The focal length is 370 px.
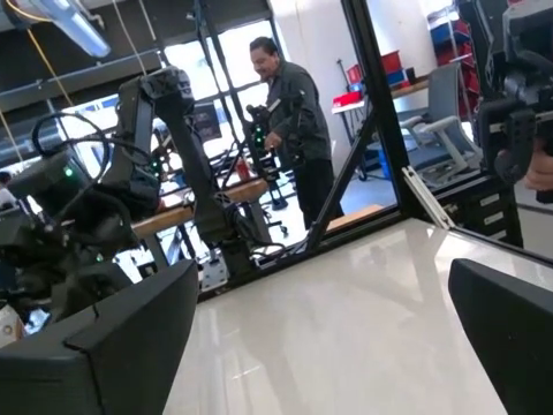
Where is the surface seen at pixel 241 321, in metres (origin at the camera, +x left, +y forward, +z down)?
(0.055, 0.590, 0.180)

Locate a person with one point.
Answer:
(285, 110)

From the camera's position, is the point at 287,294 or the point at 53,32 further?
the point at 53,32

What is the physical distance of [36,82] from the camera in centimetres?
366.6

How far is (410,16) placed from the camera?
388.3 cm

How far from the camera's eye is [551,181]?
365 mm

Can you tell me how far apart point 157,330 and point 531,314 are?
0.257ft

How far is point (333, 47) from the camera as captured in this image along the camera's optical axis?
3.768 metres

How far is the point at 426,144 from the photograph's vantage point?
10.949 ft

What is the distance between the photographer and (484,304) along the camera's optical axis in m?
0.088

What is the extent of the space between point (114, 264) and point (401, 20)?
4294mm

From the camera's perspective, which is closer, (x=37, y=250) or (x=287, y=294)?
(x=37, y=250)

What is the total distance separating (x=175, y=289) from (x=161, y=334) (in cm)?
1.1

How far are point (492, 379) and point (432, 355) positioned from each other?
342mm

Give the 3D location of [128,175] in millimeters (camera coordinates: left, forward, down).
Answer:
(187, 478, -40)

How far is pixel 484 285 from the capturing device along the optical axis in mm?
88

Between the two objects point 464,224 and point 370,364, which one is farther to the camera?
point 464,224

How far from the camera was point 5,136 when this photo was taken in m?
3.678
